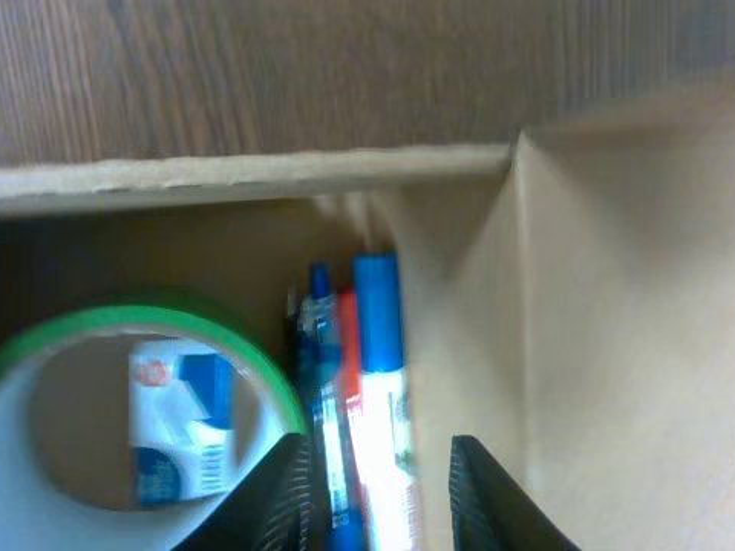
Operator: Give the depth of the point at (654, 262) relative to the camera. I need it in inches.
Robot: 4.5 inches
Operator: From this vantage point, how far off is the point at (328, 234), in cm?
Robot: 18.7 centimeters
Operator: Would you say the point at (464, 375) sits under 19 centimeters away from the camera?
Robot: yes
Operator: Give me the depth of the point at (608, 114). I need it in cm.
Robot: 23.0 centimeters
